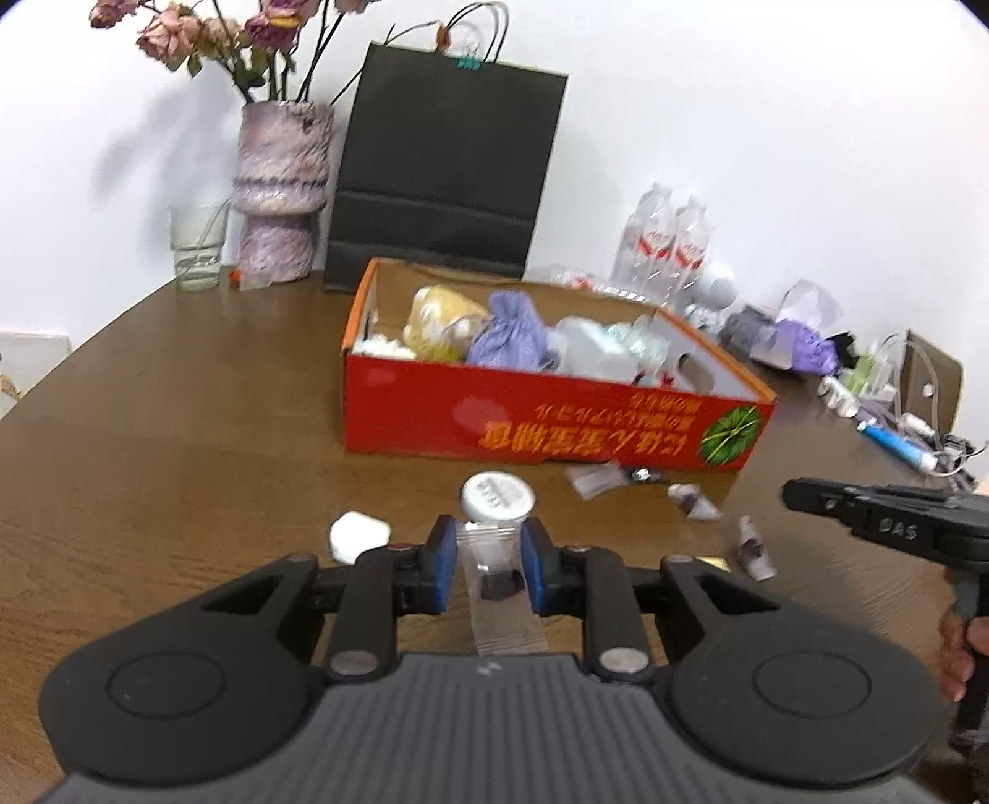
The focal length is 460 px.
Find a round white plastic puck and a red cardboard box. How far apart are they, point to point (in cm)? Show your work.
Round white plastic puck: pixel (492, 495), depth ≈ 26.6 cm
Red cardboard box: pixel (400, 406), depth ≈ 27.1 cm
Gap in the image plane ≈ 7.6 cm
Depth gap = 27.1 − 26.6 = 0.5 cm
Straight-line distance = √(gap in the image plane² + depth gap²) = √(7.6² + 0.5²) = 7.6 cm
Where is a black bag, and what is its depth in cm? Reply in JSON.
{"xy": [448, 149], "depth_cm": 49.3}
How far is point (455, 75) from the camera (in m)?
0.450
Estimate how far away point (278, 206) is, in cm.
48.3
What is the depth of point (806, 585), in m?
0.251
